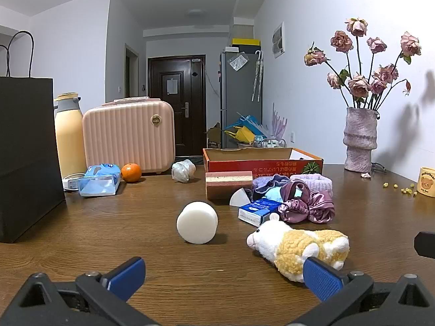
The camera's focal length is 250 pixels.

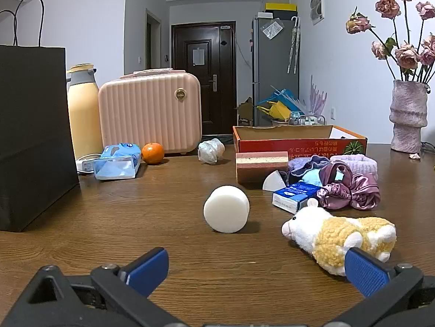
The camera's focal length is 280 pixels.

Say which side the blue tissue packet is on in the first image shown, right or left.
left
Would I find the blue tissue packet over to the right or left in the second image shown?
left
